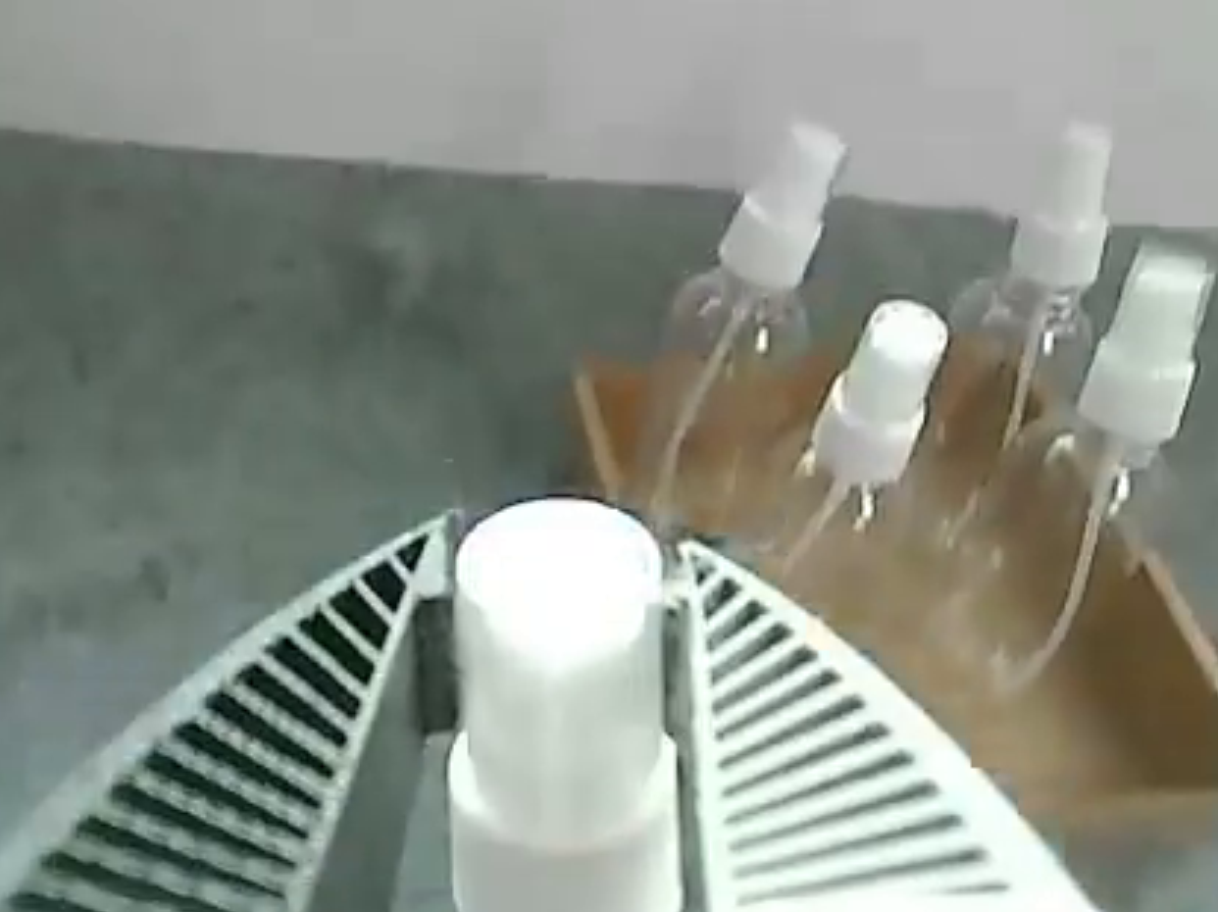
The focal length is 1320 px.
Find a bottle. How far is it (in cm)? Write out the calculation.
Pixel: (739, 336)
Opposite edges: (667, 315), (807, 352)
Size in the image = √((807 − 667)² + (352 − 315)²) = 145 px
True size ≈ 4.0 cm
Distance from the camera = focal length × true size ÷ size in the image = 1320 × 4.0 ÷ 145 = 36.4 cm
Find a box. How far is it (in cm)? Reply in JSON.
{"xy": [1131, 736], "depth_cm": 38.0}
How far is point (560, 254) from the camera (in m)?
0.503
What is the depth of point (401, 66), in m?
0.500
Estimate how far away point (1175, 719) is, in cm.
36.9
